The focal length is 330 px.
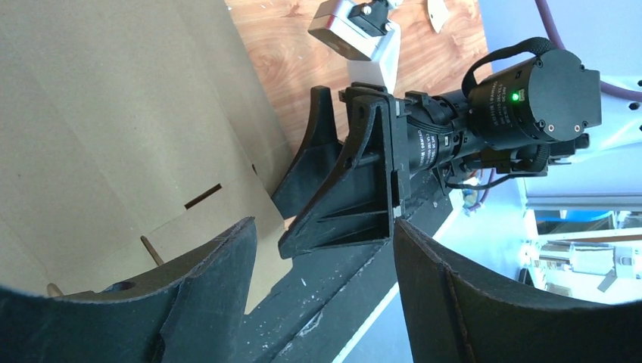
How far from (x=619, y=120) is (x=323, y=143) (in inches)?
8.98

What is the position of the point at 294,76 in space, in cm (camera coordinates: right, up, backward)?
(-3.1, 10.3, -30.8)

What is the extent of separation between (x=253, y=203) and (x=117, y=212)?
0.099 metres

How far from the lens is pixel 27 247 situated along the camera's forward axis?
174 mm

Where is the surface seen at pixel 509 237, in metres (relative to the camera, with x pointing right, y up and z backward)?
(0.396, -0.113, -0.703)

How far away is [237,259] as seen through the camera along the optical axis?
0.378 feet

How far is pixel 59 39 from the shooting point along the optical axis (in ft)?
0.613

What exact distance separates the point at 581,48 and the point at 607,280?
513 mm

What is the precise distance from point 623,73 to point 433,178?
47.8cm

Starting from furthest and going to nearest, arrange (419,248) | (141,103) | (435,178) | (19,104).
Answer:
(435,178), (141,103), (19,104), (419,248)

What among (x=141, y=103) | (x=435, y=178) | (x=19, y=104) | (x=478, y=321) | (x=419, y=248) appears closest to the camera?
(x=478, y=321)

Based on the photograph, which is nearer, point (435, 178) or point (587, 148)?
point (587, 148)

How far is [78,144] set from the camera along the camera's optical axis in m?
0.191

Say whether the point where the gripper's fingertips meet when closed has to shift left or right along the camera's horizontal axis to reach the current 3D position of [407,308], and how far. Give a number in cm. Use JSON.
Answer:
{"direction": "right", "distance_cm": 3.1}

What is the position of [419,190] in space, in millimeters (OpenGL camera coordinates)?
(127, -9, -451)

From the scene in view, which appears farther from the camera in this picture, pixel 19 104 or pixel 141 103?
pixel 141 103

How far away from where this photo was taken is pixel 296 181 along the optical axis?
27.2 cm

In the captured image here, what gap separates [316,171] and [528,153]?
180 millimetres

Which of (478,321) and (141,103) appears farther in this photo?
(141,103)

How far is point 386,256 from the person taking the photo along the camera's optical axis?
389 mm

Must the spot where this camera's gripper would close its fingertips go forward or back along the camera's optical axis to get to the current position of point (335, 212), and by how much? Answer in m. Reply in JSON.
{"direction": "forward", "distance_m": 0.076}

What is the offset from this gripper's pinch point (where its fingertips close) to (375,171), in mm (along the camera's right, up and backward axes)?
(34, 26, -71)

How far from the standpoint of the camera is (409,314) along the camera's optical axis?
117mm

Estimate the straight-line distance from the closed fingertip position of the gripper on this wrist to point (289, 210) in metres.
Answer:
0.135

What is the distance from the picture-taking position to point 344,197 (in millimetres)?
223

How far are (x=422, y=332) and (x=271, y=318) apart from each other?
0.667 ft

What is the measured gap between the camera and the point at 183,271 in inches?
3.28
